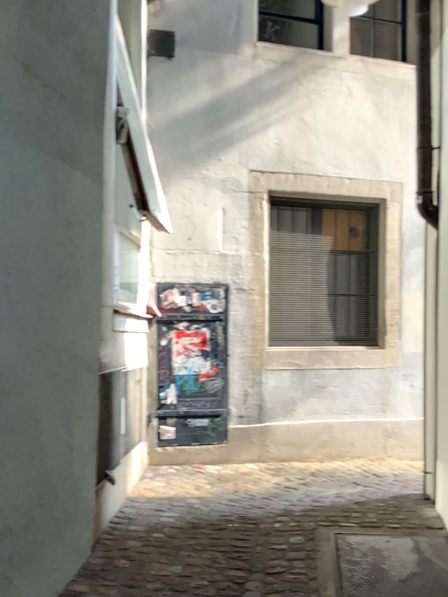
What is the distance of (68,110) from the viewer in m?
3.09

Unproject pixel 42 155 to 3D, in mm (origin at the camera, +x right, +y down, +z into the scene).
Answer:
(-750, -590, 2834)

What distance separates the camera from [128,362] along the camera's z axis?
4559 mm

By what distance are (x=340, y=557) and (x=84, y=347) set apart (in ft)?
5.54

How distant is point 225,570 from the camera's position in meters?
3.26

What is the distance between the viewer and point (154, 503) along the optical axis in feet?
13.9

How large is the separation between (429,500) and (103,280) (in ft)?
8.20

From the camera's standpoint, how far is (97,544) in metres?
3.52

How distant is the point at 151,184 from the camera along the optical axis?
180 inches

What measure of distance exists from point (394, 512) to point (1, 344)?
107 inches

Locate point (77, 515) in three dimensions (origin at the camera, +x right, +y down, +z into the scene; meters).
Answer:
(-0.71, 1.06, 3.22)

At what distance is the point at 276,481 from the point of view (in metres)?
4.76

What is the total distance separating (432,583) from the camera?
3044 mm

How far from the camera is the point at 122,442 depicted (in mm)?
4257

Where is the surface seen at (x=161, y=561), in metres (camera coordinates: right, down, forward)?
(-0.32, 1.33, 3.35)
